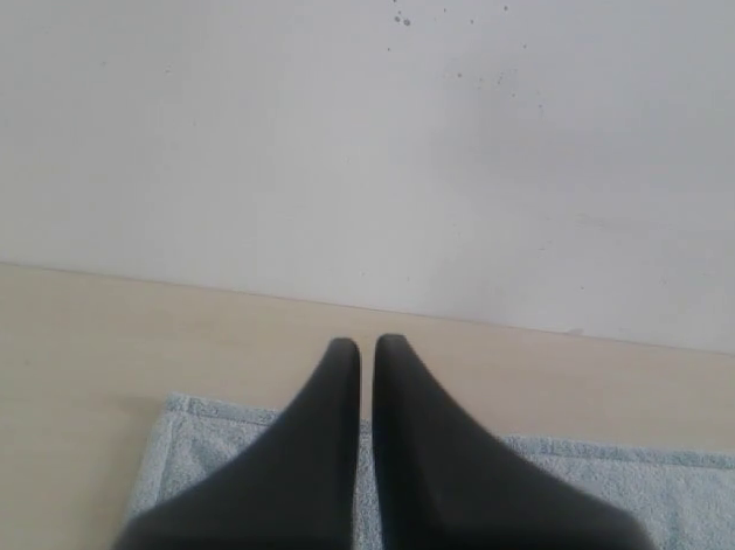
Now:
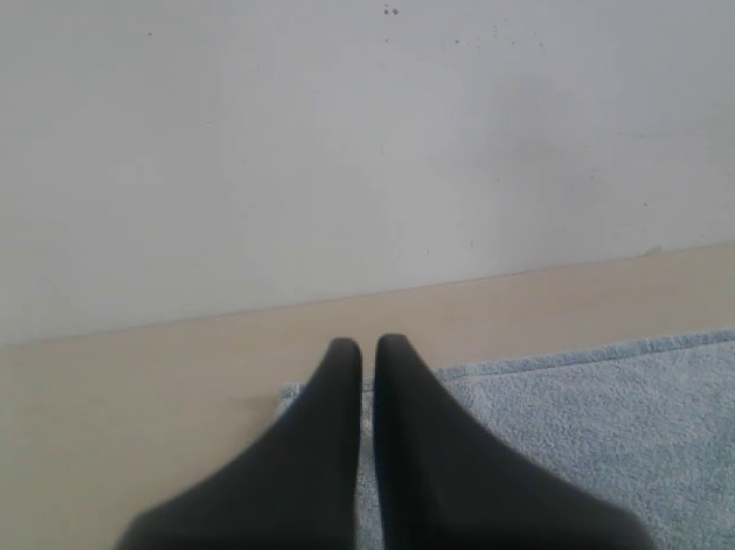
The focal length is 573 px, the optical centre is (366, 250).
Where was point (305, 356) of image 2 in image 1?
[207, 361]
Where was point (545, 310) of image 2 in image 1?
[463, 371]
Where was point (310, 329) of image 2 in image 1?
[220, 327]
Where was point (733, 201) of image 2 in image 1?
[661, 306]
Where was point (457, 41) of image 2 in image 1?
[460, 75]
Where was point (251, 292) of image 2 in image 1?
[166, 265]
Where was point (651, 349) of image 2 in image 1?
[553, 449]
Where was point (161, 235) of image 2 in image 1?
[80, 178]
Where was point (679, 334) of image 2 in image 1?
[582, 439]
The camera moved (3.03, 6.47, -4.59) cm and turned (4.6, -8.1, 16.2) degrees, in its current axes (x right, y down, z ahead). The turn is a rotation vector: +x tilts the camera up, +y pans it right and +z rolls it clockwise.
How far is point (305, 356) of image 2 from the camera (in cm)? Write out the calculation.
Same point in image 1: (207, 361)
Lens distortion: small
Without the rotation = (207, 361) rotated by (-4.6, 8.1, -16.2) degrees = (331, 435)
Shift in y = 435 - 356 = 79 px
Pixels from centre = 435 - 250 = 185 px
Depth = (focal length · move down - pixels from centre · move ahead) / shift = (573 · 6.47 - 185 · (-4.59)) / 79 = (3707.31 - (-849.15)) / 79 = 4556.46 / 79 = 57.7 cm
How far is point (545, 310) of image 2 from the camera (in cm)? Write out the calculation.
Same point in image 1: (463, 371)
Lens distortion: small
Without the rotation = (463, 371) rotated by (-4.6, 8.1, -16.2) degrees = (590, 379)
Shift in y = 379 - 310 = 69 px
Pixels from centre = 379 - 250 = 129 px
Depth = (focal length · move down - pixels from centre · move ahead) / shift = (573 · 6.47 - 129 · (-4.59)) / 69 = (3707.31 - (-592.11)) / 69 = 4299.42 / 69 = 62.3 cm
